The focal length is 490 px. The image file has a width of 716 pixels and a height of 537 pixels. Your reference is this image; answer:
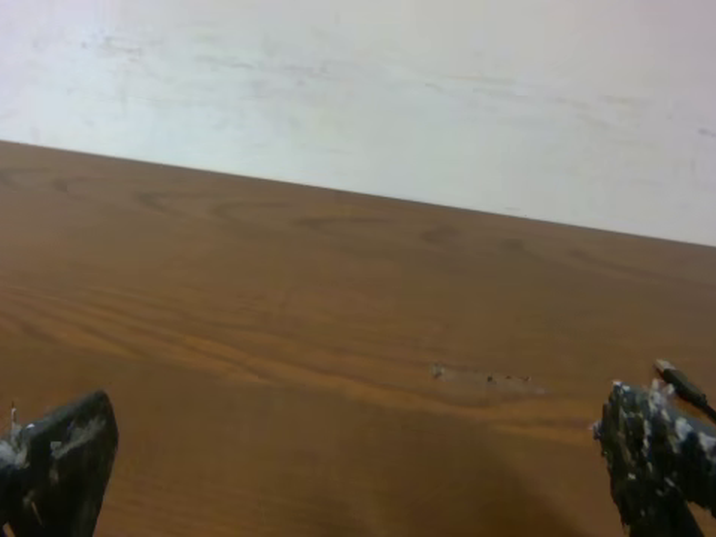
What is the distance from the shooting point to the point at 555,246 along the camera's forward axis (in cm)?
54.9

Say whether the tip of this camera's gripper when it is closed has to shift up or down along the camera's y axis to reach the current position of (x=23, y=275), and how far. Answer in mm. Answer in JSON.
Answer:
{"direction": "up", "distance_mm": 29}

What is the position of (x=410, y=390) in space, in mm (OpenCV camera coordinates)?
(37, 85, 341)

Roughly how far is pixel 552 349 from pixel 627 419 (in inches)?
12.85

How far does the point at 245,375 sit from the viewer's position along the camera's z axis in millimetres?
338

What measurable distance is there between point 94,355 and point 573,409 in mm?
339

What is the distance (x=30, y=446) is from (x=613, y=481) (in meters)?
0.101

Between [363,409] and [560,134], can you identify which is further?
[560,134]

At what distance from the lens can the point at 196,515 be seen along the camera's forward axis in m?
0.250

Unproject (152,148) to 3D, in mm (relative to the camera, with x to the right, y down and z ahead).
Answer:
(-275, -161, 641)

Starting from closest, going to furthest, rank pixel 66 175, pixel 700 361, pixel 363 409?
pixel 363 409 < pixel 700 361 < pixel 66 175

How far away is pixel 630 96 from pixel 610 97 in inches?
0.78

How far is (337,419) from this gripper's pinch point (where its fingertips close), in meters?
0.227

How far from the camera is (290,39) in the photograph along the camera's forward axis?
547 millimetres

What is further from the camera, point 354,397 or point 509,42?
point 509,42

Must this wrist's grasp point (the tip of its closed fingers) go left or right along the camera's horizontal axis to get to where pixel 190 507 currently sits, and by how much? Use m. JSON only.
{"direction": "left", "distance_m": 0.087}

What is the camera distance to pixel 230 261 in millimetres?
459

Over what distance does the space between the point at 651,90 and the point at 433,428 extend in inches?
17.49

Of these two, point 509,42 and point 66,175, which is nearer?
point 509,42

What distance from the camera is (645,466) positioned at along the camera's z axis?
83 millimetres

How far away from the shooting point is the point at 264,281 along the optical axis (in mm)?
438

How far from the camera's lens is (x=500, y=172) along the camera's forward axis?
0.586 meters

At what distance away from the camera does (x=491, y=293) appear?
1.495ft

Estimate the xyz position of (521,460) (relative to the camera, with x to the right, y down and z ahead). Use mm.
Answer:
(100, 118, 299)

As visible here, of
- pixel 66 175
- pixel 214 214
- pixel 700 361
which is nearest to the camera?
pixel 700 361

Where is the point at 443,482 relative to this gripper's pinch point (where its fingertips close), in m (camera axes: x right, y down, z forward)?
(0.051, 0.089, 0.186)

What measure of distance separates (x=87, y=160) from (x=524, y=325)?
1.919 ft
